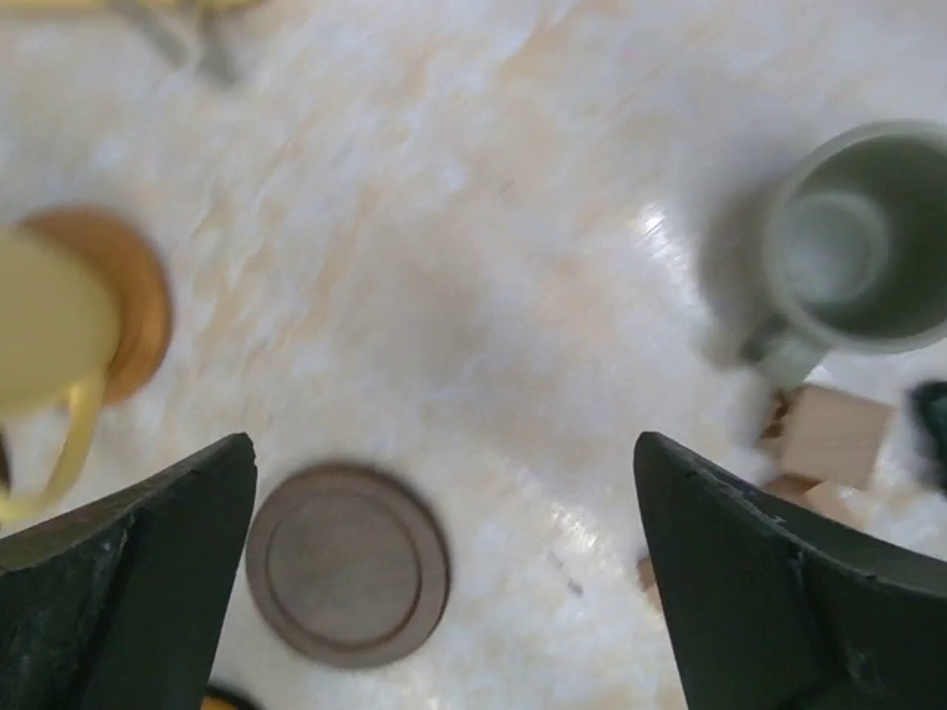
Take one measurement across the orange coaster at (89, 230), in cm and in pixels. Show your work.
True size ≈ 8.2 cm
Edge pixels: (71, 205), (154, 374)
Size in pixels = √((154 − 71)² + (374 − 205)²) = 188 px
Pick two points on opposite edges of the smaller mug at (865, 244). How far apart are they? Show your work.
True size ≈ 6.4 cm
Edge pixels: (833, 140), (899, 350)
Size in pixels = √((899 − 833)² + (350 − 140)²) = 220 px
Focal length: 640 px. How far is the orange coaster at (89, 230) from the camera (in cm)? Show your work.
Depth = focal length × true size / size in pixels = 640 × 8.2 / 188 = 27.9 cm
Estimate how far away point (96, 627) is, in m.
0.083
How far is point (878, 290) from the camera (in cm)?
22.0
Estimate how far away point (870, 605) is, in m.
0.066
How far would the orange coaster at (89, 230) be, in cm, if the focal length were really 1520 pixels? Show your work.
Depth = focal length × true size / size in pixels = 1520 × 8.2 / 188 = 66.3 cm
